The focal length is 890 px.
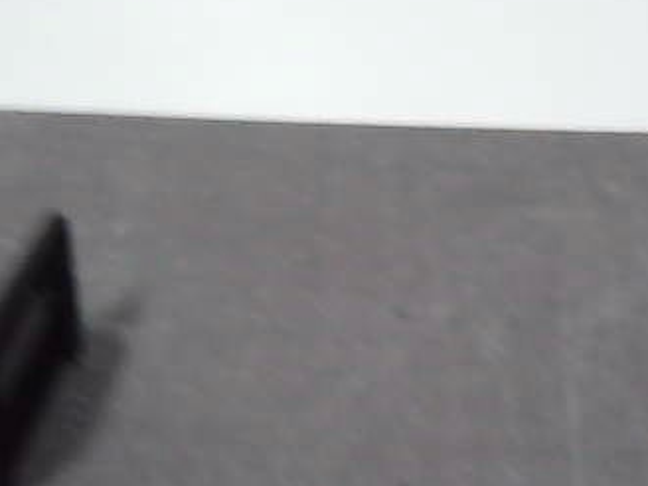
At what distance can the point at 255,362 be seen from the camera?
1.467ft

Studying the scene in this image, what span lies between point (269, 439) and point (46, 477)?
9.5 cm

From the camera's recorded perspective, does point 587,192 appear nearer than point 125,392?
No

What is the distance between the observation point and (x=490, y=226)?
1.950 feet

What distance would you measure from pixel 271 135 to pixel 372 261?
0.209 m

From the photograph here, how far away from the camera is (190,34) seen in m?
0.717

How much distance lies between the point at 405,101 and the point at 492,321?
0.296 m

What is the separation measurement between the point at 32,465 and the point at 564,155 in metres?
0.489

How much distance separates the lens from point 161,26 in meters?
0.714

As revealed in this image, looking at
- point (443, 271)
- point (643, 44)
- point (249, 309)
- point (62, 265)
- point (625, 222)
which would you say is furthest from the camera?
point (643, 44)

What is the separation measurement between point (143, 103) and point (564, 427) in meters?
0.464

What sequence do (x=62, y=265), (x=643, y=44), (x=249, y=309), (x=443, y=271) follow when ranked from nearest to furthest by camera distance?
1. (x=62, y=265)
2. (x=249, y=309)
3. (x=443, y=271)
4. (x=643, y=44)

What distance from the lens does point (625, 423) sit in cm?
41.6

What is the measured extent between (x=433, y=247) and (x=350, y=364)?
0.463ft

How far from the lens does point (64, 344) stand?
0.432 meters

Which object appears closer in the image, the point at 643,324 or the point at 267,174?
the point at 643,324

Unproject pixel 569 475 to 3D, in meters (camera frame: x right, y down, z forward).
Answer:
(0.109, 0.103, 0.383)

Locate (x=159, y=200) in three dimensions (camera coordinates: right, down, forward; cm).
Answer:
(-11.0, -2.8, 60.2)

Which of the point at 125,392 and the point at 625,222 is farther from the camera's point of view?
the point at 625,222

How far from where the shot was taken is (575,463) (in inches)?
15.37

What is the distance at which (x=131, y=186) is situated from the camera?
2.030ft

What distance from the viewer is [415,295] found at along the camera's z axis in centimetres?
51.1

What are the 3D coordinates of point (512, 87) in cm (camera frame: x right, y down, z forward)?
(15.4, -12.6, 73.3)
